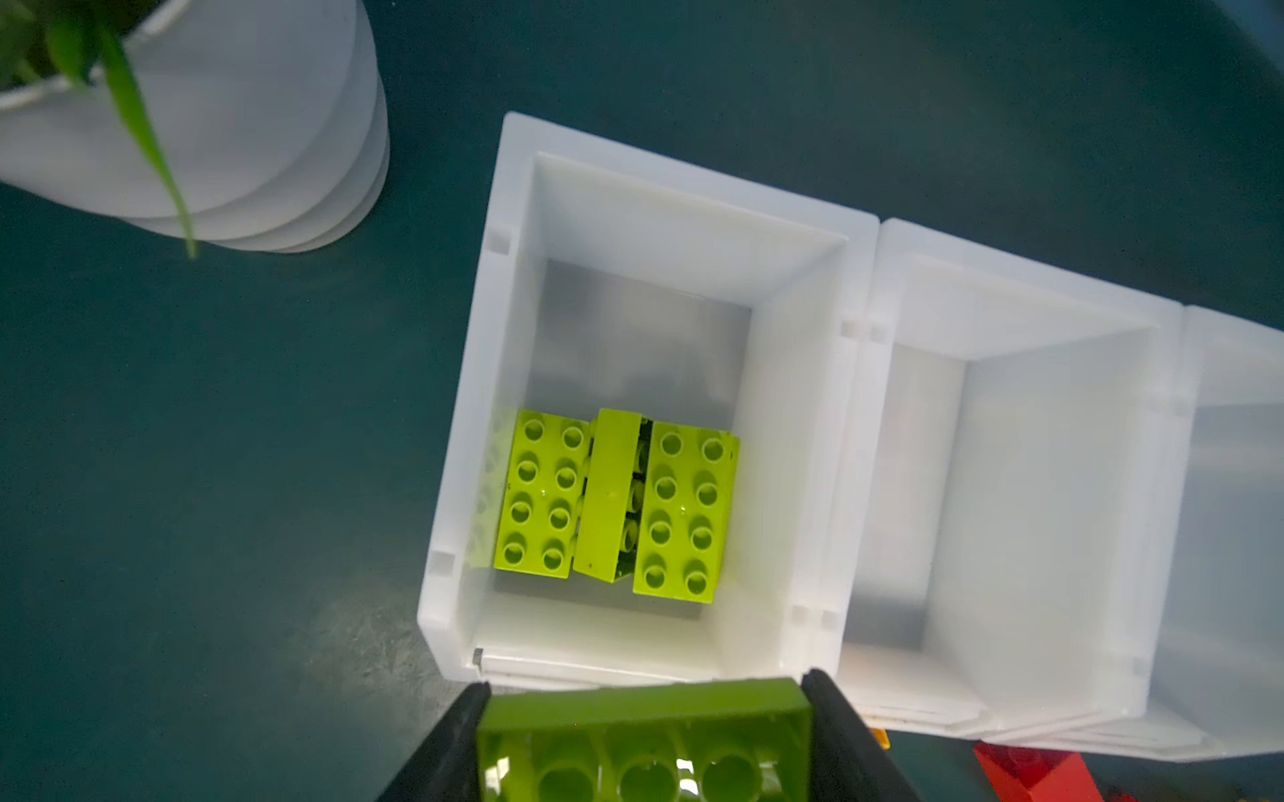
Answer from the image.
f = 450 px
What's the actual width across the lime green brick at (693, 455)? Answer in cm. -> approx. 3.4 cm
If you measured from the camera, would the flower pot or the lime green brick at (693, 455) be closer? -> the flower pot
Measure the lime green brick at (693, 455) to the flower pot at (261, 85), straight line. Answer in cm. -> approx. 15.7 cm
